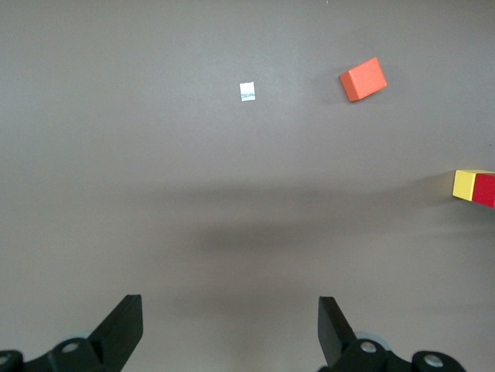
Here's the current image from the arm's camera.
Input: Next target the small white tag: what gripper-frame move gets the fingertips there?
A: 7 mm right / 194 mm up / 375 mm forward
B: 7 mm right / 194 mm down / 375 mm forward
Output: A
